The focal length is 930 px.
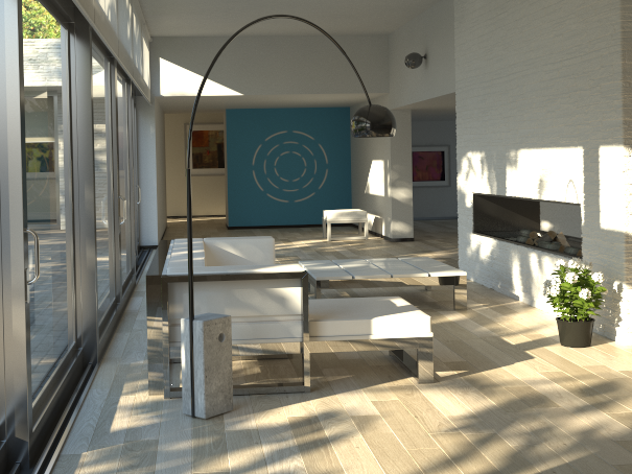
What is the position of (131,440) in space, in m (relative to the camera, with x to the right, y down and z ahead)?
(-0.83, 0.91, 4.18)

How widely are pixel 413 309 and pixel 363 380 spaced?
0.49m

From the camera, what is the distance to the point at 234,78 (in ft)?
43.5

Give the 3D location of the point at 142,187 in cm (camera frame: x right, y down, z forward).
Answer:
(-249, -71, 1320)

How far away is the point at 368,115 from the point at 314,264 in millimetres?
2902

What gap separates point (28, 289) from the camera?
3.84 m

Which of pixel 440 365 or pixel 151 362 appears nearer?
pixel 151 362

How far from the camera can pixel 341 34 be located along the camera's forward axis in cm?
1336

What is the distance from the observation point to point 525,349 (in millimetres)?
6028

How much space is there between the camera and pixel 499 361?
18.6 ft

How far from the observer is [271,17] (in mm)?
4852

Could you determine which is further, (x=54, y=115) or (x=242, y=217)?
(x=242, y=217)

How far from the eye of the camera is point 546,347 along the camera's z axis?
20.0 ft

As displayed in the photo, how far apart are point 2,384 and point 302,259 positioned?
25.8ft

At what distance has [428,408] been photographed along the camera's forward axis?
4.65m

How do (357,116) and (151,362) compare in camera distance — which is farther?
(357,116)

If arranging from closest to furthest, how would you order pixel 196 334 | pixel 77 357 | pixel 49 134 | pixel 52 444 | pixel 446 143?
1. pixel 52 444
2. pixel 196 334
3. pixel 49 134
4. pixel 77 357
5. pixel 446 143

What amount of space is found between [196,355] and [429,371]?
4.52ft

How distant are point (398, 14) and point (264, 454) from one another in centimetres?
855

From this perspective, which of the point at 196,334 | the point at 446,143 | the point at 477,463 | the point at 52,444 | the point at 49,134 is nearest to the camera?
the point at 477,463

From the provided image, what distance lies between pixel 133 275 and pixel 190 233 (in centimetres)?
512

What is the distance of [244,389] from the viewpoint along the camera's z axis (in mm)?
4933

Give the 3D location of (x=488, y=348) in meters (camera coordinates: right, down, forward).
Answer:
(1.11, 0.71, 6.07)
